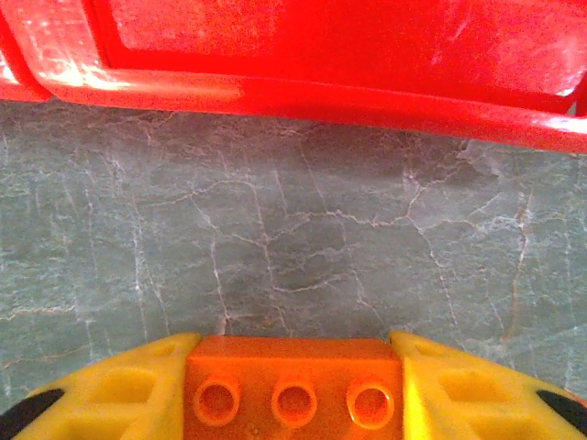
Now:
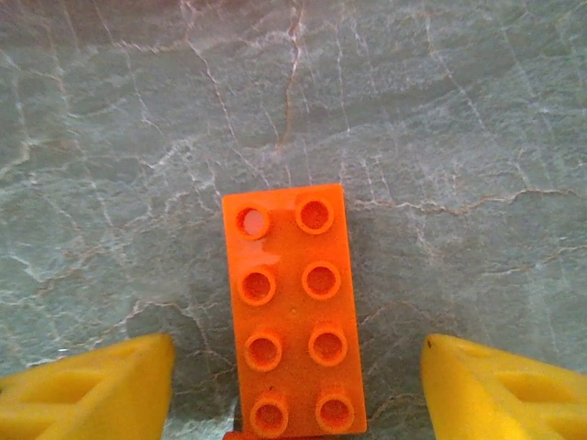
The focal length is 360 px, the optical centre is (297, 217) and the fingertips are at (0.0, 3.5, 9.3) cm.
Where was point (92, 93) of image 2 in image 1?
[301, 265]
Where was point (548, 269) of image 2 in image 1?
out of view
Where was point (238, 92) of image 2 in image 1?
[462, 278]
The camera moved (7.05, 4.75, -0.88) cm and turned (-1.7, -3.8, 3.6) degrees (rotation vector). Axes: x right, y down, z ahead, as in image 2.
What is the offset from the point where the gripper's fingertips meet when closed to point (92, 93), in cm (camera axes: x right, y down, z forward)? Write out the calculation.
In image 1: (301, 265)
Lens distortion: small
Corrected for the turn = (301, 265) rotated by (1.7, 3.8, -3.6) degrees = (328, 253)
Shift in x = 328 − 92 = 236 px
Pixels from centre = 328 − 297 = 31 px
Depth = (focal length × move right − pixels from centre × move ahead) ÷ shift = (360 × 7.05 − 31 × (-0.88)) ÷ 236 = (2538 − (-27.28)) ÷ 236 = 2565.28 ÷ 236 = 10.9 cm
Right of the camera = (x − centre x) × depth ÷ focal length = (92 − 297) × 10.9 ÷ 360 = -6.2 cm
Down from the camera = (y − centre y) × depth ÷ focal length = (93 − 217) × 10.9 ÷ 360 = -3.8 cm
Offset = (right, down, depth) − fingertips = (-6.2, -3.8, 10.9) − (0.0, 3.5, 9.3) = (-6.2, -7.3, 1.6) cm
Between the fingers? no
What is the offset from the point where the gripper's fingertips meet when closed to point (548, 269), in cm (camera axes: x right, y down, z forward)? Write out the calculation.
In image 1: out of view, so can't triangulate
Depth by eye ≈ 9.8 cm
Right of the camera = (x − centre x) × depth ÷ focal length = (548 − 297) × 9.8 ÷ 360 = 6.8 cm
Down from the camera = (y − centre y) × depth ÷ focal length = (269 − 217) × 9.8 ÷ 360 = 1.4 cm
Offset = (right, down, depth) − fingertips = (6.8, 1.4, 9.8) − (0.0, 3.5, 9.3) = (6.8, -2.1, 0.5) cm
Between the fingers? no
